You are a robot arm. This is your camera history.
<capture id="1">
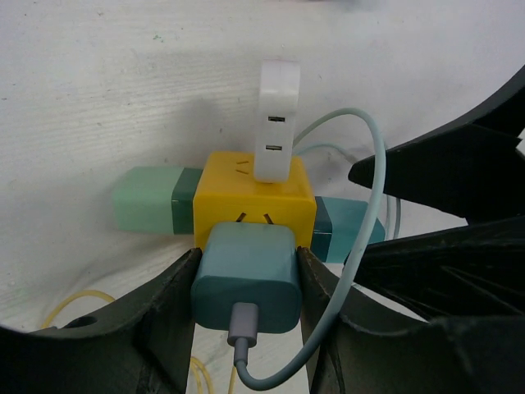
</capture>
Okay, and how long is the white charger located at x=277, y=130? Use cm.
5.3 cm.
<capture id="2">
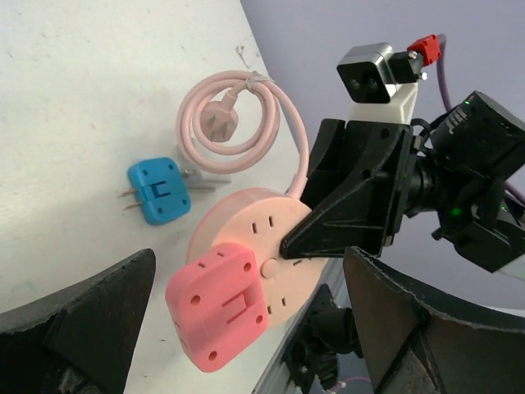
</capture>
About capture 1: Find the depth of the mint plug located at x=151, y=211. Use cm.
16.7 cm.
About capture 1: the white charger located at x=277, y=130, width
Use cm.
1.6 cm.
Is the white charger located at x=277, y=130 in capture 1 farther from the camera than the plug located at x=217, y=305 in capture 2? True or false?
False.
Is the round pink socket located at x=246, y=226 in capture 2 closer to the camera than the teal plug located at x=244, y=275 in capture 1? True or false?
False.
